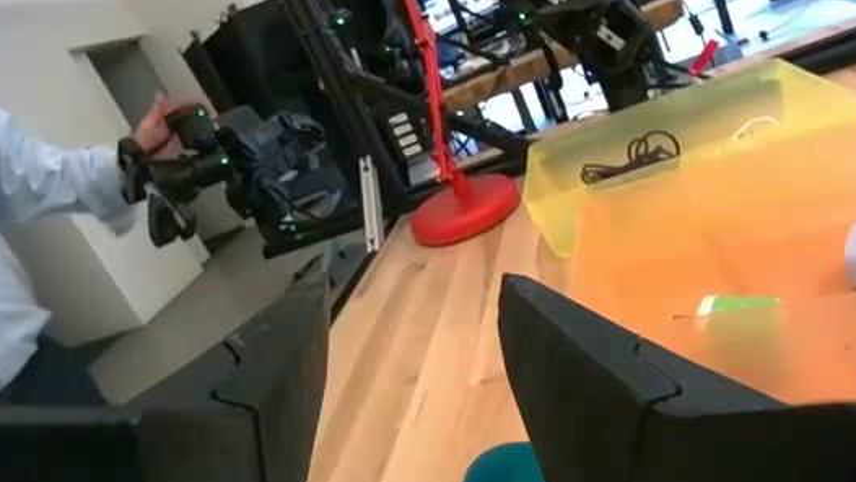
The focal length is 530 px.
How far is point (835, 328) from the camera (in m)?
0.240
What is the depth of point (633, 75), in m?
0.542
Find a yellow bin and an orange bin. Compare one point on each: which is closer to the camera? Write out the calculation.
Yellow bin: at (772, 101), depth ≈ 51.9 cm
Orange bin: at (728, 227), depth ≈ 41.2 cm
Depths: 41.2 < 51.9
Closer: orange bin
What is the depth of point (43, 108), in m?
3.918
